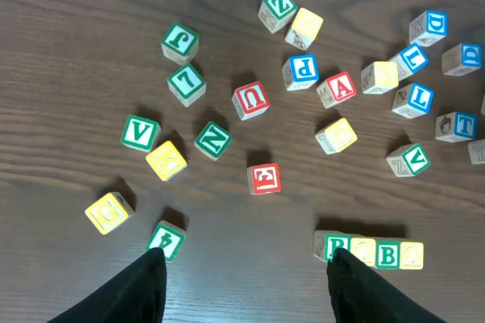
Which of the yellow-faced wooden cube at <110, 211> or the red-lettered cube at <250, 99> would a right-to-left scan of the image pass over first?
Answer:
The red-lettered cube.
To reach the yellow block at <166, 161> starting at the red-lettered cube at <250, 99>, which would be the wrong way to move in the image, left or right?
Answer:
Right.
